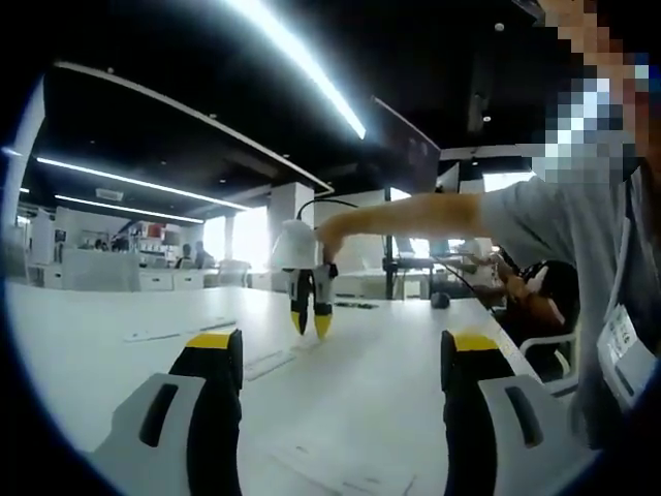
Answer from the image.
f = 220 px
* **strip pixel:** x=170, y=333
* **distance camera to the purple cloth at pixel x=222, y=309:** Not in view
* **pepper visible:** No
